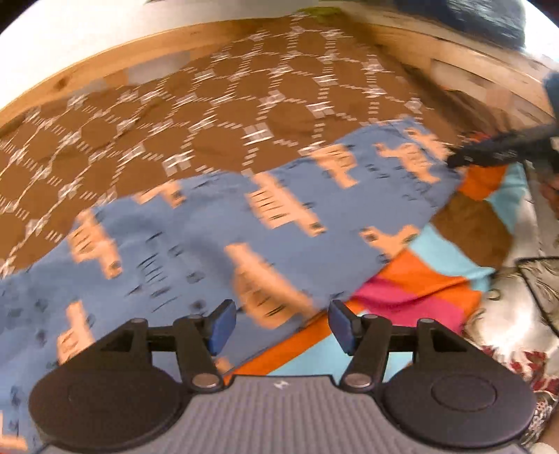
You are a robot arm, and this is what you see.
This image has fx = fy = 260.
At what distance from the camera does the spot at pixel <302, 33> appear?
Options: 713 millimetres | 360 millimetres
360 millimetres
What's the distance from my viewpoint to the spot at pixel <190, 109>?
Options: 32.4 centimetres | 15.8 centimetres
32.4 centimetres
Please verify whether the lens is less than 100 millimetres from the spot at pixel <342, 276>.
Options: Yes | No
No
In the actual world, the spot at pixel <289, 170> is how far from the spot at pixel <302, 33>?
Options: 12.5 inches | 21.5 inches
12.5 inches
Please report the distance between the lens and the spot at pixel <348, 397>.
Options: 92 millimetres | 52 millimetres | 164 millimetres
52 millimetres
